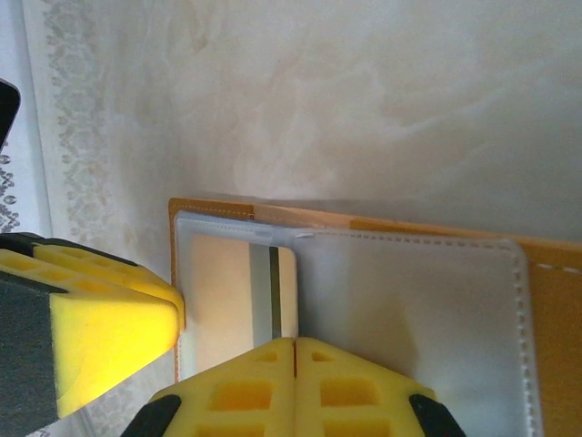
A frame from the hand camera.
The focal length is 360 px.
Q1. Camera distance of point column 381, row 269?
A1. 7.7 centimetres or so.

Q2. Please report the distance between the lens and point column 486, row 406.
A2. 6.4 centimetres from the camera.

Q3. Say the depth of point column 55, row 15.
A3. 32.0 centimetres.

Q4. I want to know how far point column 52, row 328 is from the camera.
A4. That's 9.9 centimetres.

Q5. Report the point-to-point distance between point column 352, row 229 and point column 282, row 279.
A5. It's about 2.5 centimetres.

